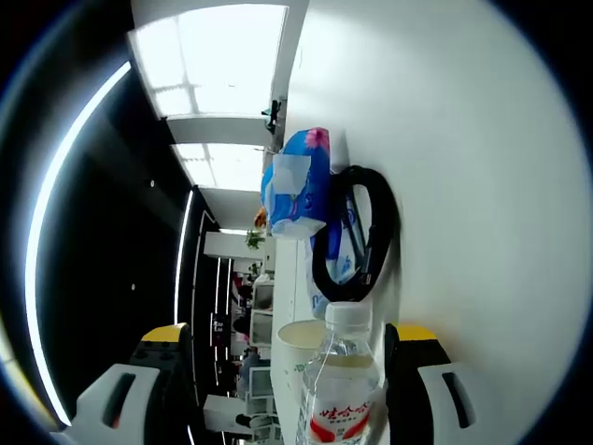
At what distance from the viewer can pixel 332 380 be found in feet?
0.334

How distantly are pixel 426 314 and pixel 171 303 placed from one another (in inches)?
192.45

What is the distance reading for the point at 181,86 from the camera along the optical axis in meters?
2.027

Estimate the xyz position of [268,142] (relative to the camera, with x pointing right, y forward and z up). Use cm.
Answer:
(-50.0, 334.1, 144.8)

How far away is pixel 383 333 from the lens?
124 millimetres

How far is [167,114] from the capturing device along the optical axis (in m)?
2.515

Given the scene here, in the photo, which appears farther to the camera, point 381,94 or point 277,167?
point 277,167

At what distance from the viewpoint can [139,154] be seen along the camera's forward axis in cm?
250.3

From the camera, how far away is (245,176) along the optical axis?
14.851 ft

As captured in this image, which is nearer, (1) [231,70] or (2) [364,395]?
(2) [364,395]

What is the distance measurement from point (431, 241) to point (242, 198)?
5.474 m

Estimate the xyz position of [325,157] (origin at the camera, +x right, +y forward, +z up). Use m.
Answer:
(0.036, 0.237, 0.082)

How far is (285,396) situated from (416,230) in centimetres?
63.6

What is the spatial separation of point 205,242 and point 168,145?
9.843 ft

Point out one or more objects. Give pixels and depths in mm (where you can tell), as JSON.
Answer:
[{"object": "black coiled cable", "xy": [360, 231]}, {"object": "blue tissue pack", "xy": [296, 185], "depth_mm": 231}, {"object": "paper cup", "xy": [300, 340], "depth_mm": 170}, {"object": "clear water bottle", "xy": [337, 392]}]

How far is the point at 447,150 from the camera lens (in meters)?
0.084

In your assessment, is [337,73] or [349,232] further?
[337,73]

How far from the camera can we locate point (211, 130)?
3.015 meters
